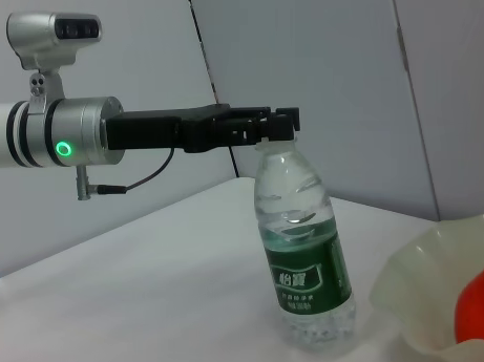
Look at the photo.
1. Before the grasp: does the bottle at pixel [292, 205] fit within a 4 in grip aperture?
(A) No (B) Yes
B
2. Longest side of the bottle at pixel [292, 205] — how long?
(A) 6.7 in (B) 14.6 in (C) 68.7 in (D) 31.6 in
A
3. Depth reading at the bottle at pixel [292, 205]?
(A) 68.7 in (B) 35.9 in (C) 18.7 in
C
